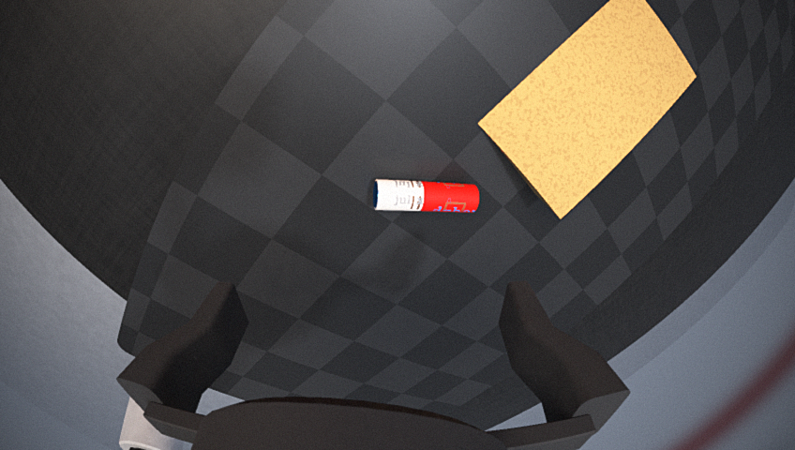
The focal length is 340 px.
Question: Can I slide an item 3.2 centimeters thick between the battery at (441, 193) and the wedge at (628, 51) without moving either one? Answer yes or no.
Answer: No.

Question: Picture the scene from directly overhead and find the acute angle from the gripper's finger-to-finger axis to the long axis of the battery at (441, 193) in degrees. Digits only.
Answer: 10

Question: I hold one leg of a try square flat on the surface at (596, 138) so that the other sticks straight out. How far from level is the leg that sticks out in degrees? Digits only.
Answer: 66

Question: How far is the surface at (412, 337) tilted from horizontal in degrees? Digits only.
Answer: 0

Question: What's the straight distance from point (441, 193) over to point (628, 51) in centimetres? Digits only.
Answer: 12.8

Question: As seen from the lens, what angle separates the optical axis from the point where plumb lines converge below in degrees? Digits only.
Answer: 36

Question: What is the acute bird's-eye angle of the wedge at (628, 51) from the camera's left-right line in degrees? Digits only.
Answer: 45

